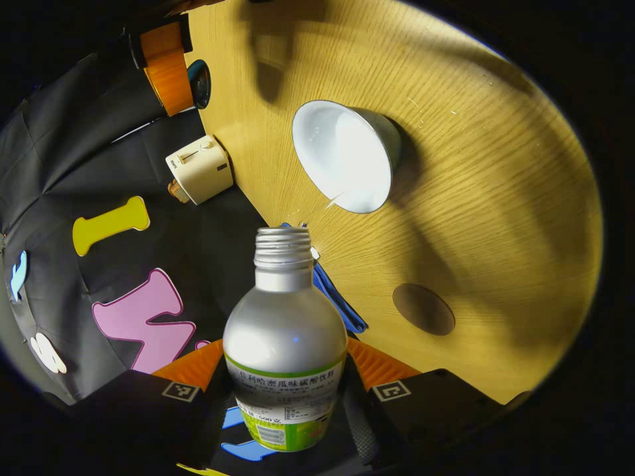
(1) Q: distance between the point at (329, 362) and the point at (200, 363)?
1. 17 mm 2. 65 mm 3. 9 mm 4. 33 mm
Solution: 2
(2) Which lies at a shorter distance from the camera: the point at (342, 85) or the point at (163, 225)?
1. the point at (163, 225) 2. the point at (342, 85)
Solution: 2
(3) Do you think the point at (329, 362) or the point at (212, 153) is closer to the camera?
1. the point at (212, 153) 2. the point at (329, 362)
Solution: 2
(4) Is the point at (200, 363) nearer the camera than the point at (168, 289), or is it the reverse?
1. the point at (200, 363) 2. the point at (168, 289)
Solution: 1
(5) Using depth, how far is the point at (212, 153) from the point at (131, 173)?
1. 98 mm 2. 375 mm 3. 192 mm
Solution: 2
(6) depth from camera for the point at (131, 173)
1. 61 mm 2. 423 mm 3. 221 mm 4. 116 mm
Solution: 2
